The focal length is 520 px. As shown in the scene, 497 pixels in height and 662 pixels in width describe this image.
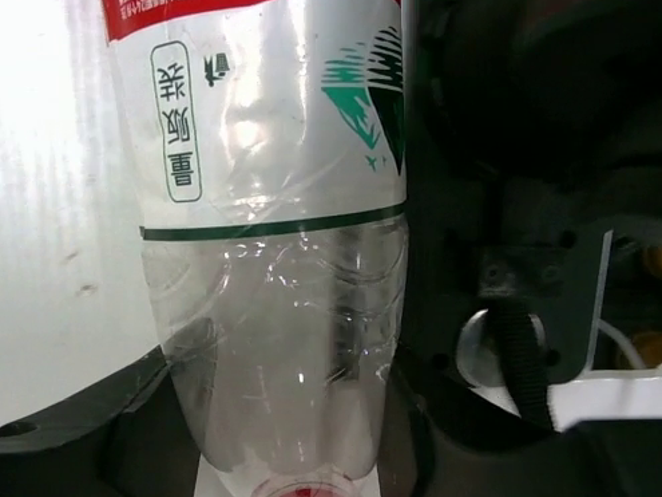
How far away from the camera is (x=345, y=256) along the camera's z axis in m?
0.097

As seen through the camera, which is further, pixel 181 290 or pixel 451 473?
pixel 181 290

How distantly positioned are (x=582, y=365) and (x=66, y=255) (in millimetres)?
170

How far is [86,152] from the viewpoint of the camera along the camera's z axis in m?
0.144

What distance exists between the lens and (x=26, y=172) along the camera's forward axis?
142mm

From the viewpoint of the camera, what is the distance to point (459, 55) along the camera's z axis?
0.136m

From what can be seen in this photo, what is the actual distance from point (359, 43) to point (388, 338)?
5.8 cm

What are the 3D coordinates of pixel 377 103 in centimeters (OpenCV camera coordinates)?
(0.8, -2.6, 9.6)

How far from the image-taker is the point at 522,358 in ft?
0.528

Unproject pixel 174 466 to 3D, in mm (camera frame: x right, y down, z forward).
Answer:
(-31, 43, 101)

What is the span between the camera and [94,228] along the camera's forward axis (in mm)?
147

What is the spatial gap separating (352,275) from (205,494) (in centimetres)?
11.1

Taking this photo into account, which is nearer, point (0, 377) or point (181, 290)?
point (181, 290)

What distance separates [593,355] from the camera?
0.183 meters

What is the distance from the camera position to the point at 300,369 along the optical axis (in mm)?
101

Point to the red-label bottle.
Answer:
(276, 283)

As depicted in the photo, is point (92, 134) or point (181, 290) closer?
point (181, 290)

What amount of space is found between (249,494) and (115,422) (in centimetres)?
4.9
